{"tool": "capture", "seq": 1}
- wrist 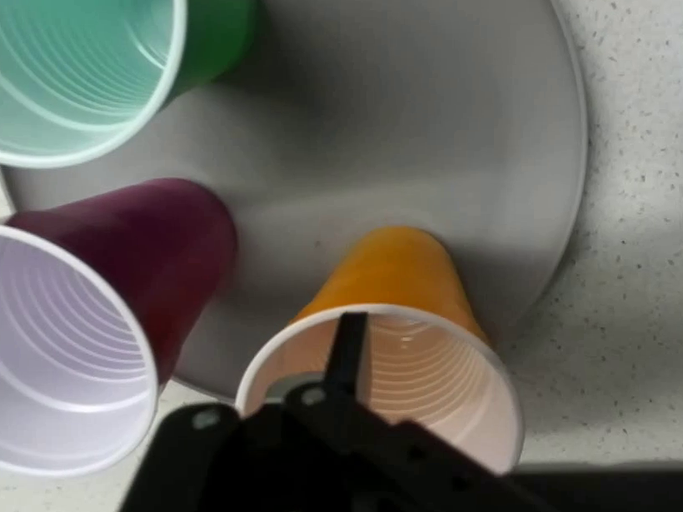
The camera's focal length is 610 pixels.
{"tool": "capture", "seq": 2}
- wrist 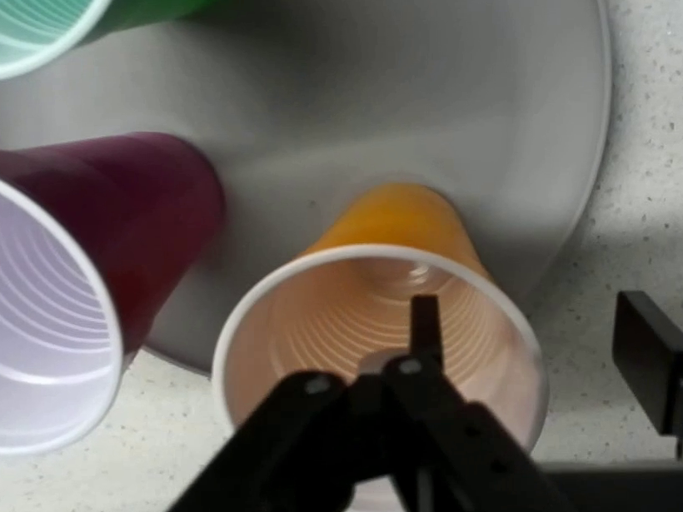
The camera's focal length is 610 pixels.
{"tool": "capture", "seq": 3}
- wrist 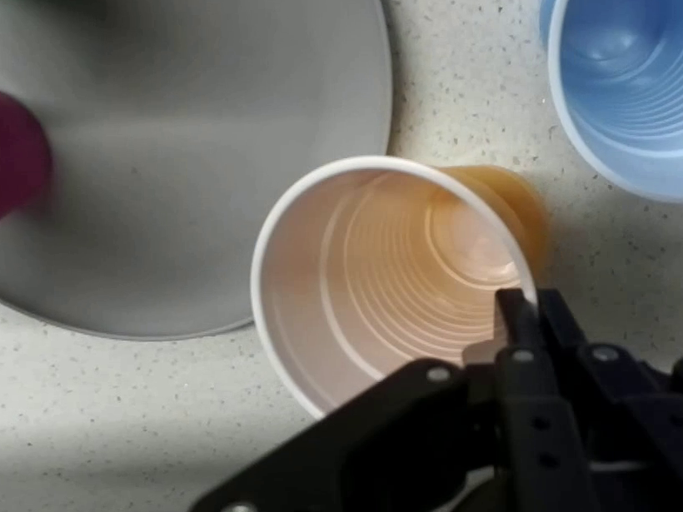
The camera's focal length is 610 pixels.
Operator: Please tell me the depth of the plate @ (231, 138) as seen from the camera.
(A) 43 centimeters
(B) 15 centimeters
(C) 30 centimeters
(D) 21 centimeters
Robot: C
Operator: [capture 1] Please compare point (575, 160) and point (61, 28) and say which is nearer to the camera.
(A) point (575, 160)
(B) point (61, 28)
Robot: B
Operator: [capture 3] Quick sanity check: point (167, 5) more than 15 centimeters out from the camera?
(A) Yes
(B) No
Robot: A
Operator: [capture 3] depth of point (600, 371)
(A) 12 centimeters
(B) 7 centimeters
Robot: A
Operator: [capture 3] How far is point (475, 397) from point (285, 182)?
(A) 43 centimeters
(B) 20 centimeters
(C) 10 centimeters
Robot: B
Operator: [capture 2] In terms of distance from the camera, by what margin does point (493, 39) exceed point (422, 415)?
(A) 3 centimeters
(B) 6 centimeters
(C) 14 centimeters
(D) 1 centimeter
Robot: C
